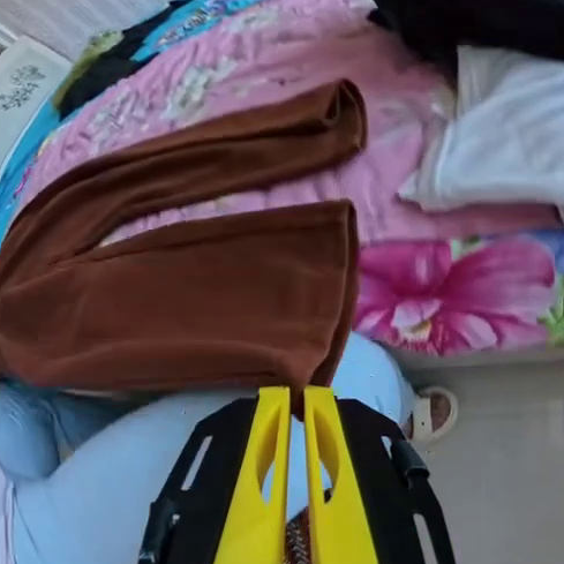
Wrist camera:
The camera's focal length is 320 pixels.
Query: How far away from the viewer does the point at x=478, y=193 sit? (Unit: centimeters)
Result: About 23.0 cm.
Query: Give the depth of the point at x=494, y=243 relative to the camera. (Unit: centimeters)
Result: 24.4 cm from the camera.
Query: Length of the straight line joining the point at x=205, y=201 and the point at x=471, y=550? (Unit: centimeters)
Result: Around 85.0 cm.
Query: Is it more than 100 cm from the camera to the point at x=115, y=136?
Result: No
